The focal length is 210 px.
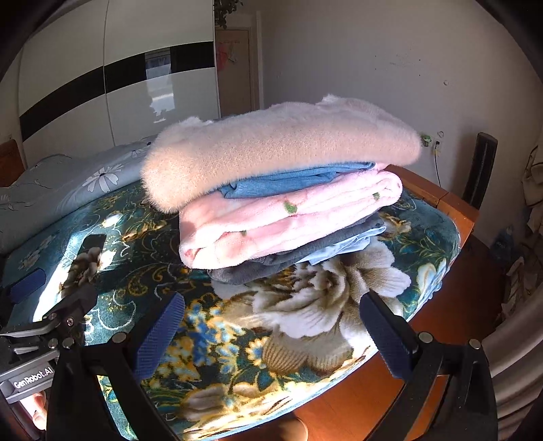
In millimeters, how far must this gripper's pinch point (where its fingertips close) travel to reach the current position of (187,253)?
110

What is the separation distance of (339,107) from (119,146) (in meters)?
1.56

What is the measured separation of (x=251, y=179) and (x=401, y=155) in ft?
0.57

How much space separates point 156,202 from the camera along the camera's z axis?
18.2 centimetres

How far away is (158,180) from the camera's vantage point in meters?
0.17

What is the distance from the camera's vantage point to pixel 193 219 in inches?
7.96

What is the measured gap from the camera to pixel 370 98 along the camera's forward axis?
1419 mm

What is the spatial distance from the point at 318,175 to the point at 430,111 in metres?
1.58

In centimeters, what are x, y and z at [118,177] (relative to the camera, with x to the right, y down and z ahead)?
(-51.9, -19.3, 55.3)

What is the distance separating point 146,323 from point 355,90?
7.136 feet

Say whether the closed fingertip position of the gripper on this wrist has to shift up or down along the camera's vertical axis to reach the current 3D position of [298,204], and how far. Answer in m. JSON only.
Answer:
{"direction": "up", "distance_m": 0.066}

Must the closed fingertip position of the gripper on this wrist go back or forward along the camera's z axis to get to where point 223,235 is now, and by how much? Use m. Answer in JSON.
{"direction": "forward", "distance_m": 0.072}

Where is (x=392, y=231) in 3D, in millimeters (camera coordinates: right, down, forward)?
(216, -4, 325)

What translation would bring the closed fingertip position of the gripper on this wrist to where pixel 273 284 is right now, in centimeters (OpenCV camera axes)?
(0.3, 2.7, 13.1)

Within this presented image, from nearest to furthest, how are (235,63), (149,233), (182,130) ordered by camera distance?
1. (182,130)
2. (149,233)
3. (235,63)

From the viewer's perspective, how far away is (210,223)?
0.642 feet

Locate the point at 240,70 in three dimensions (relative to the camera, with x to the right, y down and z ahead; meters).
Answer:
(-0.517, -2.785, 2.710)

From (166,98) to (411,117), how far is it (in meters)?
2.05

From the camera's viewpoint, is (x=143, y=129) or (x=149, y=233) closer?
(x=149, y=233)

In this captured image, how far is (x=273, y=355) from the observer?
19.2 cm

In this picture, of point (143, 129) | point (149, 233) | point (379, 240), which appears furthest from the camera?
point (143, 129)

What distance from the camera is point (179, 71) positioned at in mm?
1300

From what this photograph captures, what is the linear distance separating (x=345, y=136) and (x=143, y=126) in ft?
6.33

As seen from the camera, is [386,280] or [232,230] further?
[386,280]

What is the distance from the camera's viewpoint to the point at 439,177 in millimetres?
1126

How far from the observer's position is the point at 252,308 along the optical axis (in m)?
0.23

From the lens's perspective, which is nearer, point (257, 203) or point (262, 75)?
point (257, 203)
